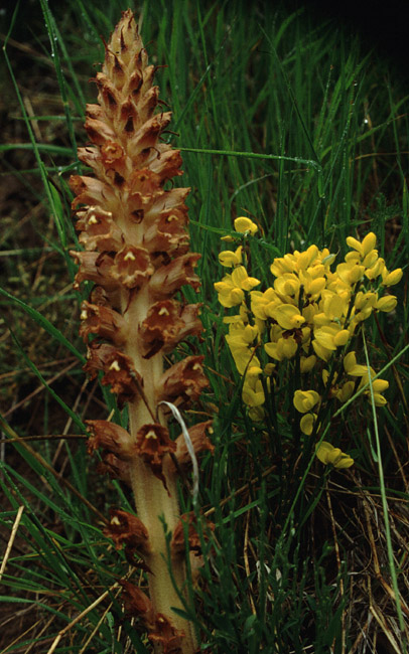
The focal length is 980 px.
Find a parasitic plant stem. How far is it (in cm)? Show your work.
Pixel: (141, 322)
Endpoints: (121, 20), (161, 649)
Apparent size = sqrt((161 - 121)^2 + (649 - 20)^2) = 630 px
Real size: about 37.1 cm
Distance = focal length * real size / apparent size = 980 * 37.1 / 630 = 57.7 cm
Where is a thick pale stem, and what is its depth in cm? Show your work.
Pixel: (155, 494)
Endpoints: (134, 301), (182, 651)
Apparent size = sqrt((182 - 134)^2 + (651 - 301)^2) = 353 px
Real size: about 20.4 cm
Distance = focal length * real size / apparent size = 980 * 20.4 / 353 = 56.6 cm
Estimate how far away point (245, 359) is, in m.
0.628
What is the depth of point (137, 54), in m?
0.596
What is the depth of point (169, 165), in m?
0.586
